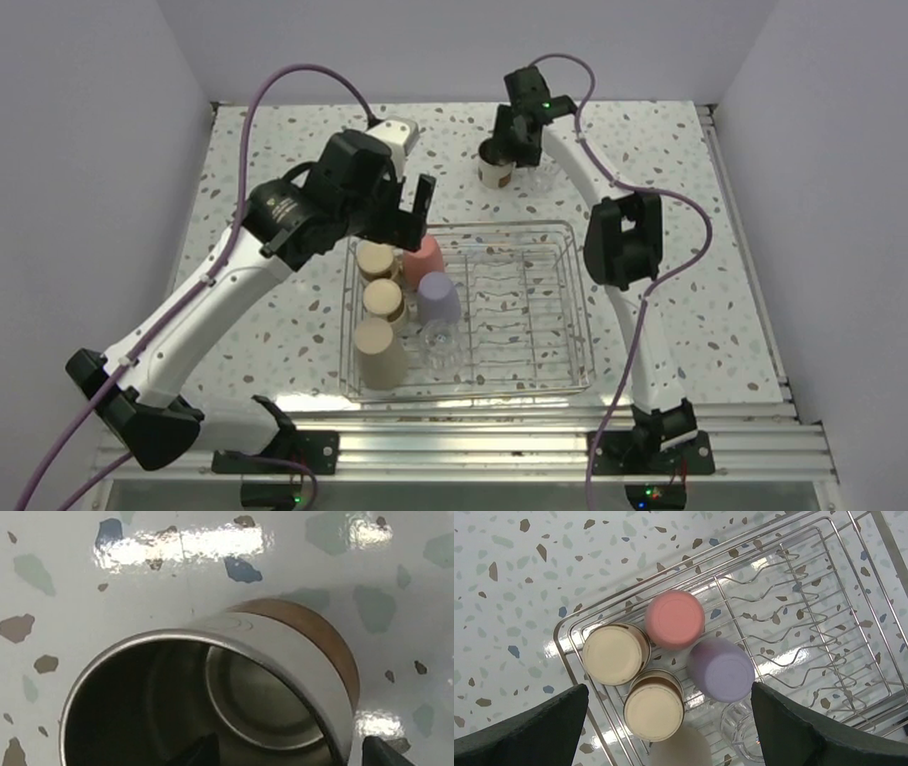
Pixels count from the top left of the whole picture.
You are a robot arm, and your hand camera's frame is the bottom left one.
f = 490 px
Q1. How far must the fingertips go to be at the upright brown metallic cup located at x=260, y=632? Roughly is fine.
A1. 4 centimetres

